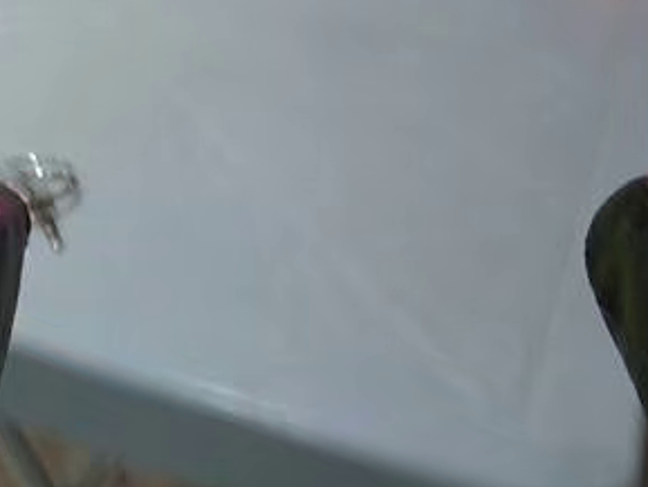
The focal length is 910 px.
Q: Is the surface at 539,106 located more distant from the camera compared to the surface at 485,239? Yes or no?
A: yes
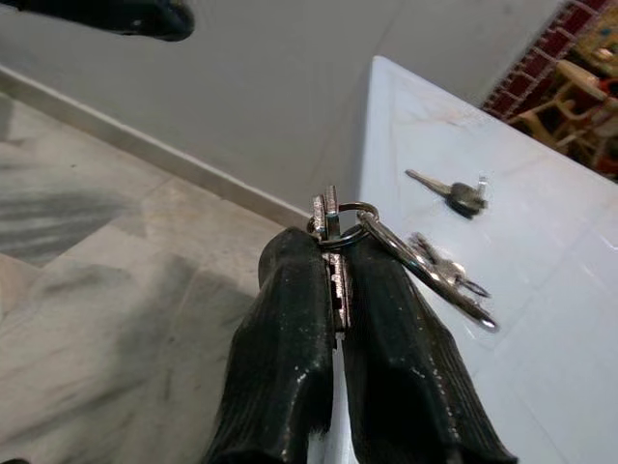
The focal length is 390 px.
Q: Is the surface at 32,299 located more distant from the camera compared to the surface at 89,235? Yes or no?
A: no
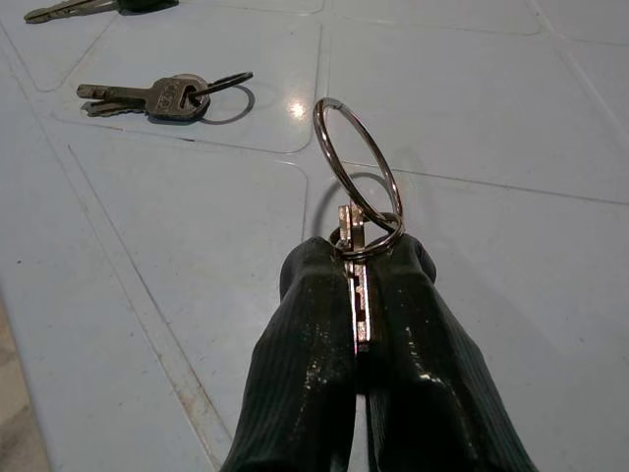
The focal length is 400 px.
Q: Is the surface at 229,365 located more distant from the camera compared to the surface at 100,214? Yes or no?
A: no
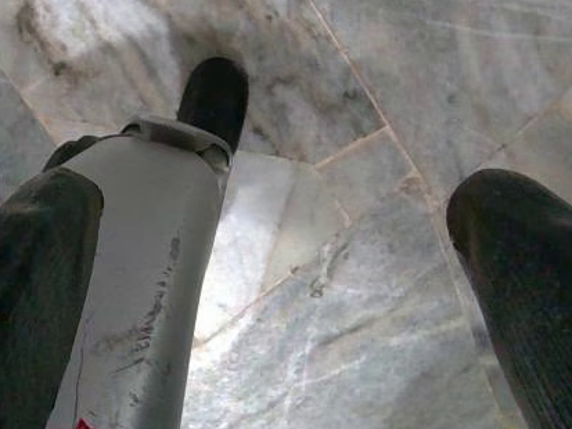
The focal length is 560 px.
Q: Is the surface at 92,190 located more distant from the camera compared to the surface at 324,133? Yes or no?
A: no
